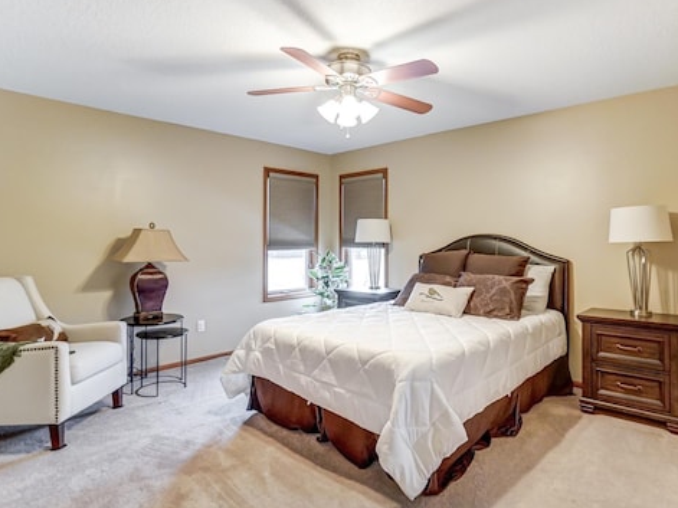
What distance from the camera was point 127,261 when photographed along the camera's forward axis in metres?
3.90

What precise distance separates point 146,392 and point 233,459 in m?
1.71

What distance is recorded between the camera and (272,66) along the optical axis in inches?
122

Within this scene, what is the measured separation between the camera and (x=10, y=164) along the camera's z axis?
3790mm

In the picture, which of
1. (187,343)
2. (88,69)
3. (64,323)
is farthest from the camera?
(187,343)

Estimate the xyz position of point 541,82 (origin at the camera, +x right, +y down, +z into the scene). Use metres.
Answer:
(1.56, -1.31, 3.17)

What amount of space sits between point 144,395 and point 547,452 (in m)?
3.24

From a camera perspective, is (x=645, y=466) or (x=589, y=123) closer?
(x=645, y=466)

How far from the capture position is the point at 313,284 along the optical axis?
5844 mm

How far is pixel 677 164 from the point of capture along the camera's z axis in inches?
122

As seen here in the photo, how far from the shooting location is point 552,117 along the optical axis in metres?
3.79

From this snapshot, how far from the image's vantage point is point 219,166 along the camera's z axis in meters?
4.98

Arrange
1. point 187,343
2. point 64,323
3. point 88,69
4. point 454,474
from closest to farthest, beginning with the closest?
point 454,474 < point 88,69 < point 64,323 < point 187,343

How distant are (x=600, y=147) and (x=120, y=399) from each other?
4479 millimetres

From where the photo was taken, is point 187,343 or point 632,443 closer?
point 632,443

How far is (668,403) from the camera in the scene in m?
2.74

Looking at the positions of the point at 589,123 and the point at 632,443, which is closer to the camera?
the point at 632,443

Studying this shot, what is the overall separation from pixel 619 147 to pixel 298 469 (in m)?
3.47

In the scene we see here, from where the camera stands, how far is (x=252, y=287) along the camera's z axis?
207 inches

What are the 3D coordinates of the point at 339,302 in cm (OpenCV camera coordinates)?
(2, 58, 509)

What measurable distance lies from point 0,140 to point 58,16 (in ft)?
5.63

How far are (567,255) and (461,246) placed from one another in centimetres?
106

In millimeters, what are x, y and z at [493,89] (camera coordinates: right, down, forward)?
(1245, -1316, 3365)
